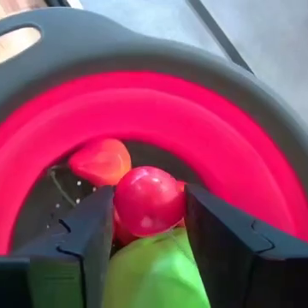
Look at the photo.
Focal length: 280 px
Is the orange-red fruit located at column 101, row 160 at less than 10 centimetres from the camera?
no

